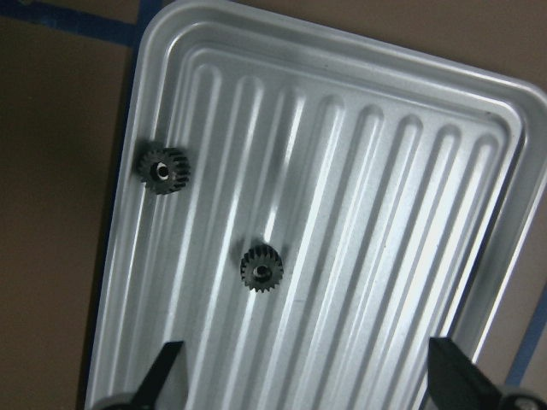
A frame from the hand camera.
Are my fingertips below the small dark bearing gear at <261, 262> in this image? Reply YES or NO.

YES.

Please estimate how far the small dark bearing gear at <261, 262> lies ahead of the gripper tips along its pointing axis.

3.9 centimeters.

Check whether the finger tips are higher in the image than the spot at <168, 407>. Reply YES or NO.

YES.

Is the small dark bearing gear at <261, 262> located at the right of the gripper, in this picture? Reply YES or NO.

NO.

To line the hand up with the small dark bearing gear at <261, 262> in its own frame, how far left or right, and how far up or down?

Left by 1.9 centimeters, up by 2.5 centimeters.

